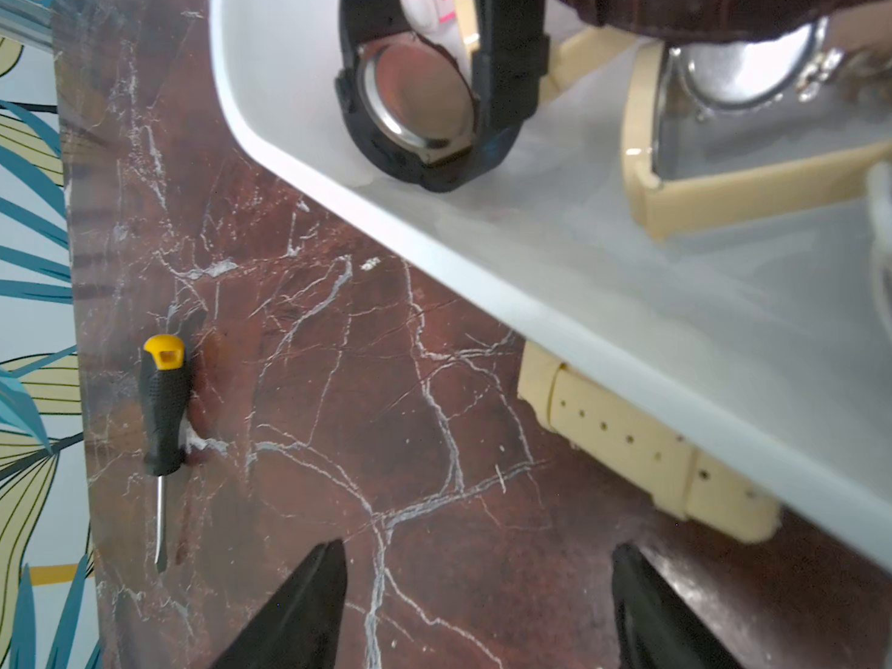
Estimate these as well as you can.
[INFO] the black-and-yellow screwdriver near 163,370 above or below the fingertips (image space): Above.
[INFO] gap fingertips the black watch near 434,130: 11.5 cm.
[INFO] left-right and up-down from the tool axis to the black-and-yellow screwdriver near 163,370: Left by 19.2 cm, down by 4.6 cm.
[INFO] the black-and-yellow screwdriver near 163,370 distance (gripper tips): 25.0 cm.
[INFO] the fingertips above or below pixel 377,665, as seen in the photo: Above.
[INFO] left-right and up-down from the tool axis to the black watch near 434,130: Left by 1.3 cm, up by 8.3 cm.
